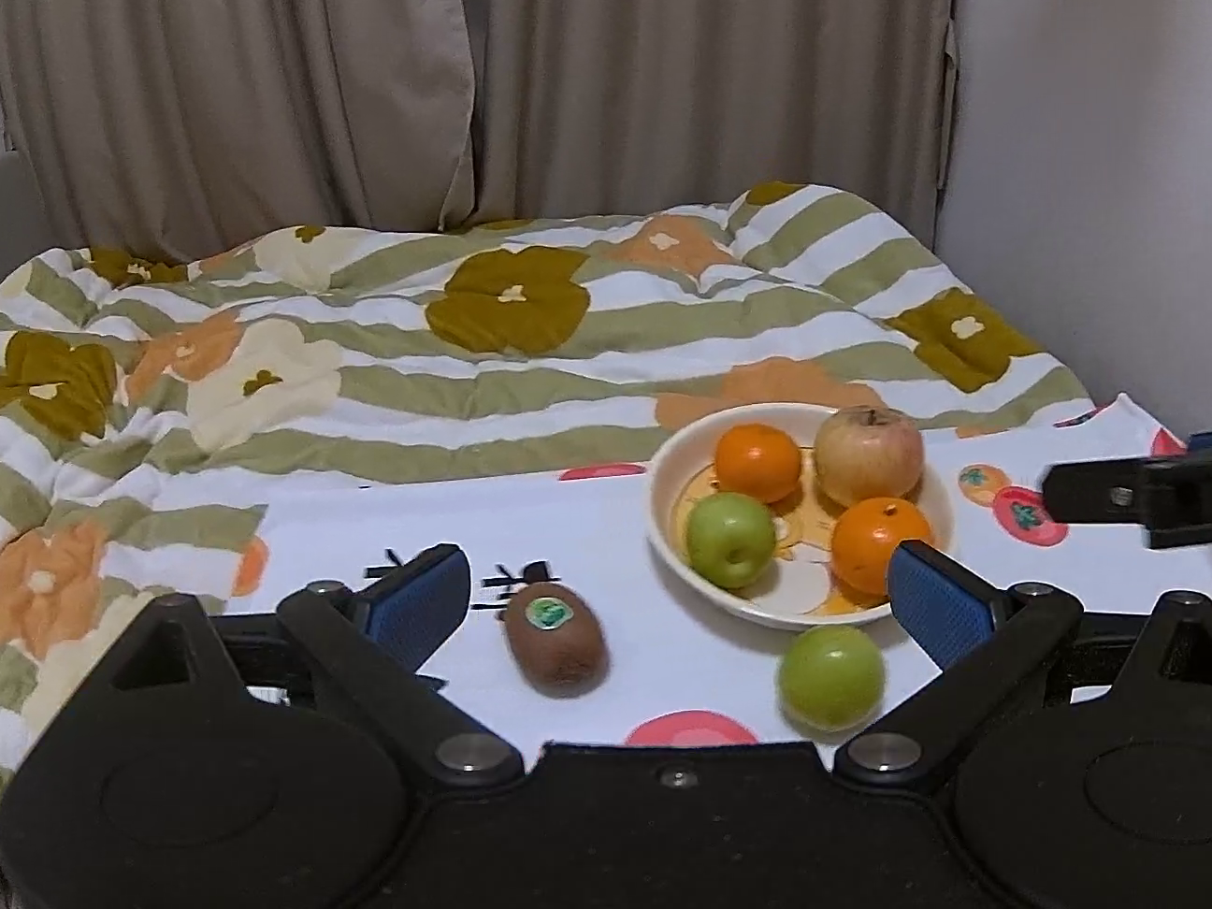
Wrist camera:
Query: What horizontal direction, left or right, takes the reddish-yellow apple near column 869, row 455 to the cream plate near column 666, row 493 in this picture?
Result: left
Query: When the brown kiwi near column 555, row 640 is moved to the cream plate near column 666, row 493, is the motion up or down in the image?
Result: up
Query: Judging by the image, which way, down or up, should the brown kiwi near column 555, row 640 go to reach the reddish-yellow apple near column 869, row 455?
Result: up
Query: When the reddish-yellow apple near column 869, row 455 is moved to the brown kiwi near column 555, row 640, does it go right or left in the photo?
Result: left
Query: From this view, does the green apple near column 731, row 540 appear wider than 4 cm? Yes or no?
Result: yes
